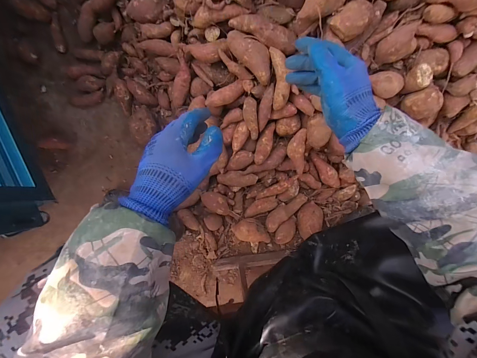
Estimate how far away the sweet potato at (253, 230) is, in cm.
73.3
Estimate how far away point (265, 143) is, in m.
0.648
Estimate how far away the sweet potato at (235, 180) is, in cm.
69.2
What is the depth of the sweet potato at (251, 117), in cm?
61.7
